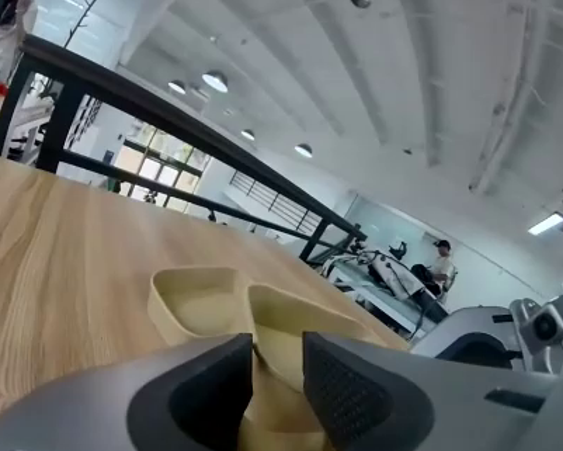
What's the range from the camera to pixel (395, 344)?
0.51 metres
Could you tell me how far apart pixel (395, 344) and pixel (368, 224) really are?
5.89 metres
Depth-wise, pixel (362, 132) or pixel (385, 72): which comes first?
Pixel (385, 72)
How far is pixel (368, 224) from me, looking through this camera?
5.96 metres
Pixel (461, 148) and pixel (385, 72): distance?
2.11 metres
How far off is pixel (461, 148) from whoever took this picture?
3.37 metres
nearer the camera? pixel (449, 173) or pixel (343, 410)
Pixel (343, 410)
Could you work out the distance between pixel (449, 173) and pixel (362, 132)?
2.52 metres
